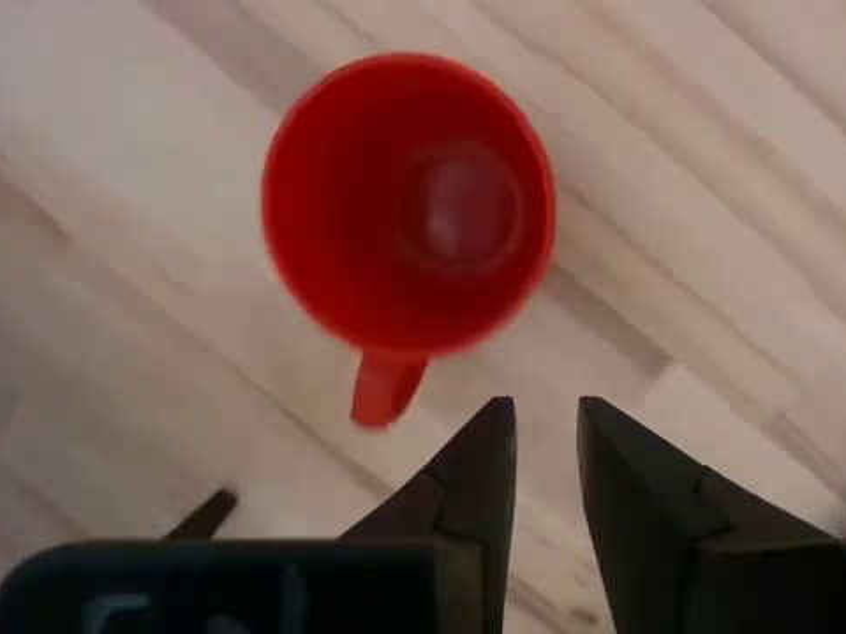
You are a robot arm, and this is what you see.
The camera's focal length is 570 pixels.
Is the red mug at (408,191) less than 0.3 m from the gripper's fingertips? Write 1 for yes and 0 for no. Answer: 1
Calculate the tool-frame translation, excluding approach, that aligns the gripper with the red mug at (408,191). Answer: left by 0.050 m and up by 0.022 m
